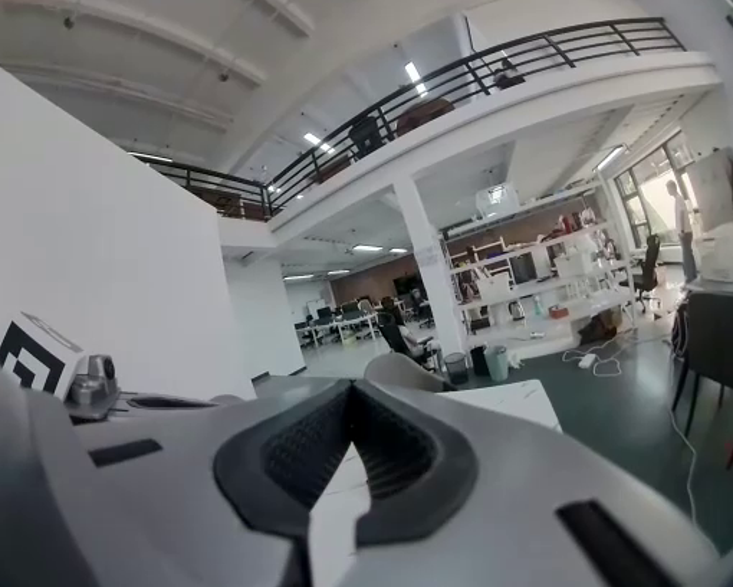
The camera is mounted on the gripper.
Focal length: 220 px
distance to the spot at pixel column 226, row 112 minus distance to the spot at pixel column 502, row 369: 1.88 m
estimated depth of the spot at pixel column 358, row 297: 6.24 m
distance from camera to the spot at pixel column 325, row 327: 5.65 m
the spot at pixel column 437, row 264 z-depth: 2.31 m
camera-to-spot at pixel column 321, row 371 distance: 4.36 m
